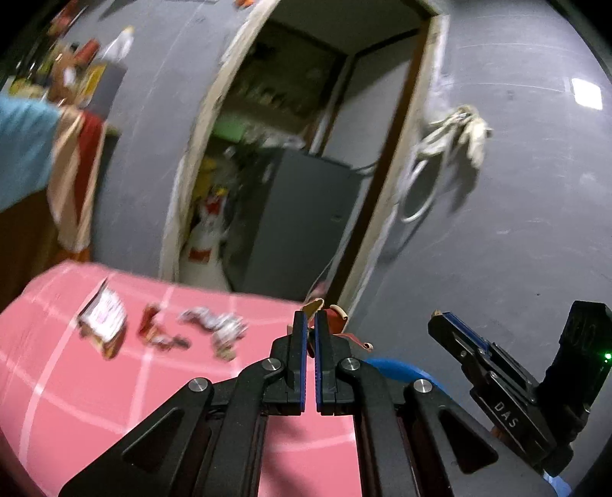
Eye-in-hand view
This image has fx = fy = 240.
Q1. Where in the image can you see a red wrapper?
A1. column 150, row 325

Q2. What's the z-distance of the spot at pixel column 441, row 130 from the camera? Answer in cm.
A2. 64.7 cm.

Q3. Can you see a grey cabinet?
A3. Yes.

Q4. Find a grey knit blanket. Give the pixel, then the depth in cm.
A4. Grey knit blanket not visible.

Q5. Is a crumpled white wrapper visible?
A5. Yes.

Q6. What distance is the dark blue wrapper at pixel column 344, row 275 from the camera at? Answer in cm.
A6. Not in this picture.

